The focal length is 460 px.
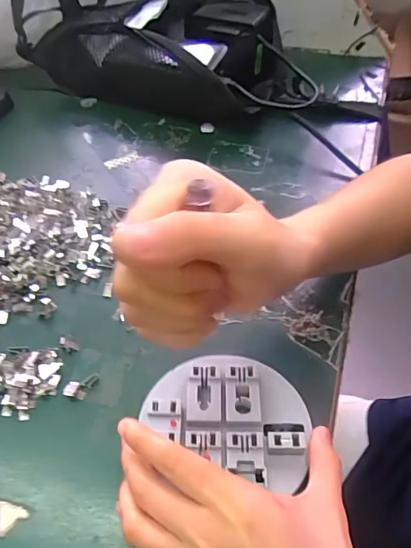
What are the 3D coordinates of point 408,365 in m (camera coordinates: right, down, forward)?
(0.345, 0.163, 0.802)

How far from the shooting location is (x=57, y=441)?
0.931 ft

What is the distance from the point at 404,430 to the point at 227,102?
0.345 meters

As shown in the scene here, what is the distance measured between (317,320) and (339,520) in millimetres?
151

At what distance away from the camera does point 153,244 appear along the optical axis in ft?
0.504

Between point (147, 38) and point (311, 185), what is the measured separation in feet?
0.727

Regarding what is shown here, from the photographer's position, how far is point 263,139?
48.6cm

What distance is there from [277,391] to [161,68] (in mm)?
347

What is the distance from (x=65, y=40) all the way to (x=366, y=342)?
0.639 metres

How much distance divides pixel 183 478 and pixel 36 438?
121mm

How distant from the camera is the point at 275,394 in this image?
28.9 centimetres

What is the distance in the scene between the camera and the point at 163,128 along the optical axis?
0.500 m

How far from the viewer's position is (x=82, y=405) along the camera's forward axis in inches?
11.73

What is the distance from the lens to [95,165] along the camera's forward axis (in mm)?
470

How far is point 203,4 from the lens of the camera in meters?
0.514

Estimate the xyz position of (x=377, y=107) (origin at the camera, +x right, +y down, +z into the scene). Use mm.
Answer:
(180, -172, 519)

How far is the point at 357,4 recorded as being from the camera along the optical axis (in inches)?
21.80

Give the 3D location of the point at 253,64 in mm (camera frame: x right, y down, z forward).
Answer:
(48, -218, 518)
